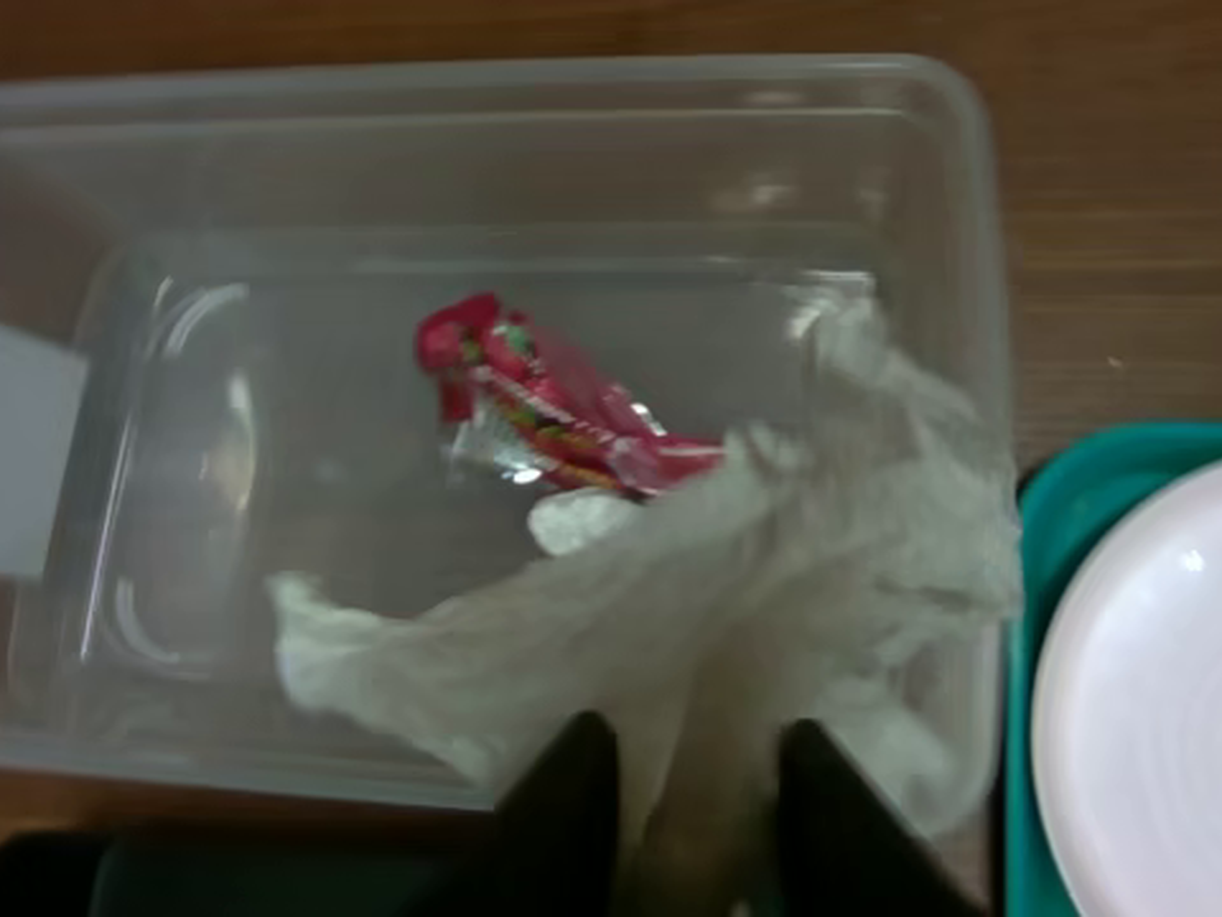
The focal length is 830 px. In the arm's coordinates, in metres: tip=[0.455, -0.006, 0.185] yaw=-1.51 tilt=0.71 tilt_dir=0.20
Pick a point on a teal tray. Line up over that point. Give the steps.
Teal tray: pixel (1123, 462)
Going straight down, the gripper lands at: (761, 700)
Offset right in the picture ≈ 0.119 m
Offset up in the picture ≈ 0.077 m
Picture right, in the arm's axes = (cos(yaw), sin(yaw)) = (cos(-1.51), sin(-1.51)) = (0.061, -0.998)
Picture up, in the arm's axes = (-sin(yaw), cos(yaw)) = (0.998, 0.061)
Move = offset right · picture right + offset up · picture up = 0.119 · (0.061, -0.998) + 0.077 · (0.998, 0.061) = (0.084, -0.114) m
Target = tip + move = (0.455, -0.006) + (0.084, -0.114) = (0.539, -0.120) m
Distance to move = √(0.084² + (-0.114)²) = 0.142 m
Already lined up (within 0.02 m)? 0.142 ≥ 0.02, so no
